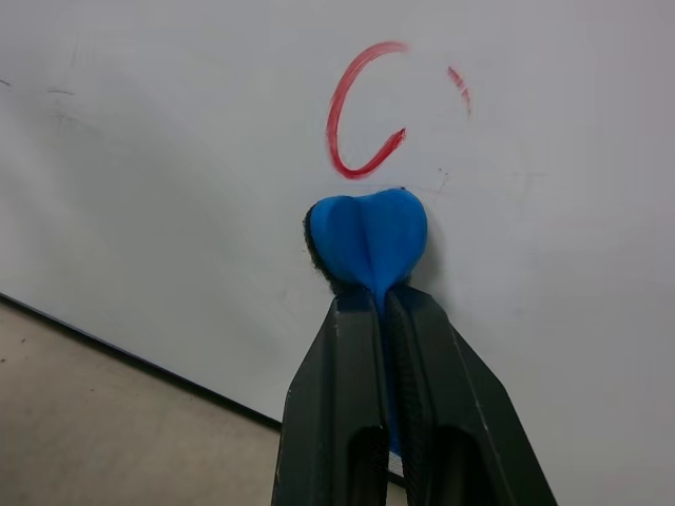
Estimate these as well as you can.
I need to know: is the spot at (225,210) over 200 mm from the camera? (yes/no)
No
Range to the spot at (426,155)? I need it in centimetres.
11.0 cm
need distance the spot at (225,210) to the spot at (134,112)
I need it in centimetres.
4.0 cm
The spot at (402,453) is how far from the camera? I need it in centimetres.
7.5 cm
